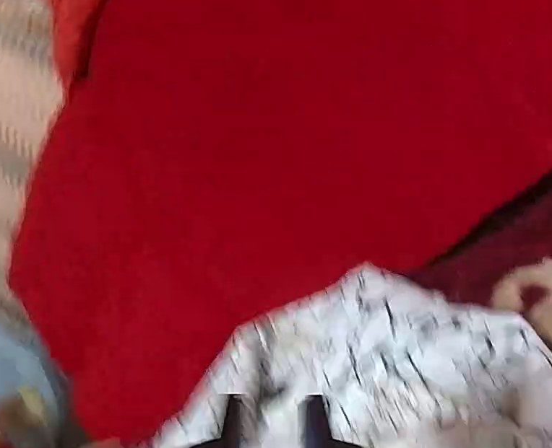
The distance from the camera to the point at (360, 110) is sixteen inches.
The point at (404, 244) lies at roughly sixteen inches from the camera.
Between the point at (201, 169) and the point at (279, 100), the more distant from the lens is the point at (201, 169).
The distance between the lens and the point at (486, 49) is thirteen inches.
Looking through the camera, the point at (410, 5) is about fourteen inches away.
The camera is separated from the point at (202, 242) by twenty-three inches.
